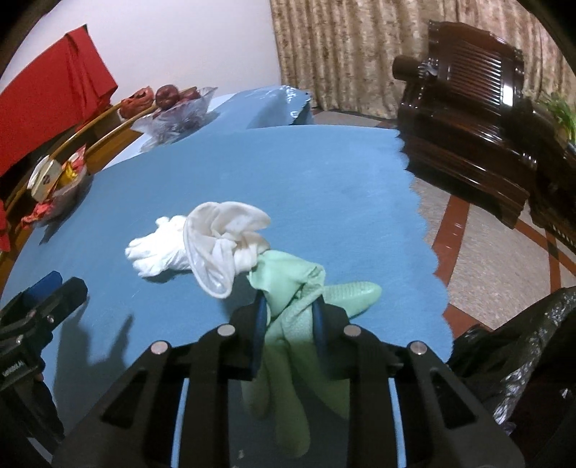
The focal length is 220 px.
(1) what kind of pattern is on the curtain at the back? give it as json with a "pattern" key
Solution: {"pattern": "floral"}
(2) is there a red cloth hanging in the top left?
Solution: yes, there is
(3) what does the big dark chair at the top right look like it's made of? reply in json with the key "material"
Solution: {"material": "wood"}
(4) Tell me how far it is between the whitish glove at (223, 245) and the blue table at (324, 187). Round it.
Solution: Roughly 16 cm.
